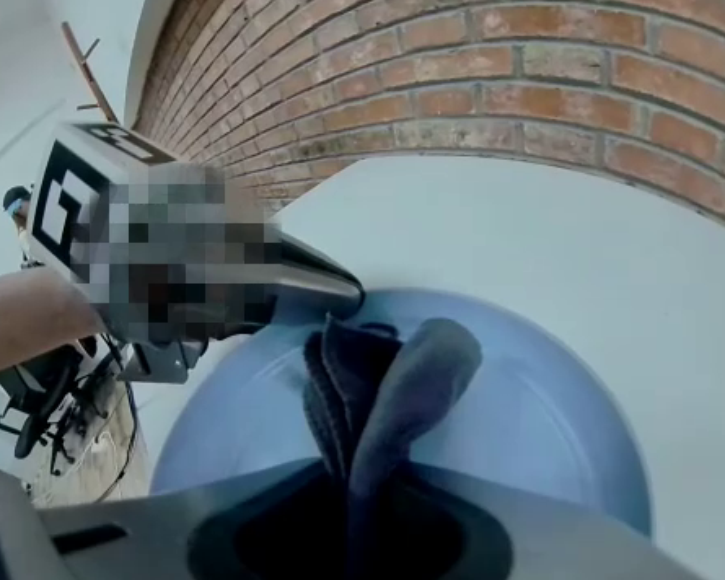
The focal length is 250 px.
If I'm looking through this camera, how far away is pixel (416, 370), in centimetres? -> 9.8 cm, roughly.
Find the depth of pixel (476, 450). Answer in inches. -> 4.3 in.
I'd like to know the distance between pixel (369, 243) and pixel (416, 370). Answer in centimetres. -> Roughly 20.9 cm.
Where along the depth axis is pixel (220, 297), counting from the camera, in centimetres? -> Somewhere near 11.6 cm.
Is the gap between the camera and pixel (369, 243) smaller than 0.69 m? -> yes
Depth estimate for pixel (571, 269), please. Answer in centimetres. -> 18.5 cm, roughly.
